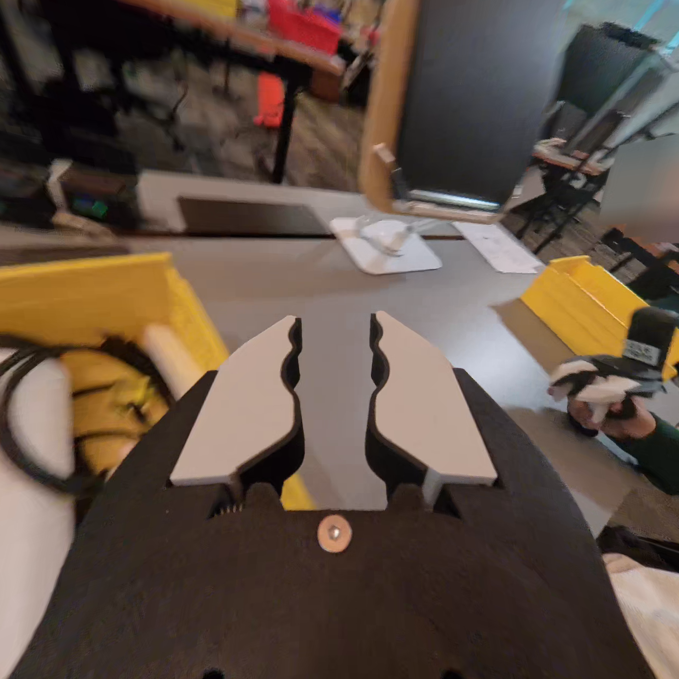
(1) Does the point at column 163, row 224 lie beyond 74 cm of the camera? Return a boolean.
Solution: False
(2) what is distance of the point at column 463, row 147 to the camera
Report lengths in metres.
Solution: 0.416 m.
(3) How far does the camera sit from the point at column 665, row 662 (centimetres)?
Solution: The depth is 28.1 cm.
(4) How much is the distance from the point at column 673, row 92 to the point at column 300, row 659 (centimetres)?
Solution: Best guess: 819.8 cm.
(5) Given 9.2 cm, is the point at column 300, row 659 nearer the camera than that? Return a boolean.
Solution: True
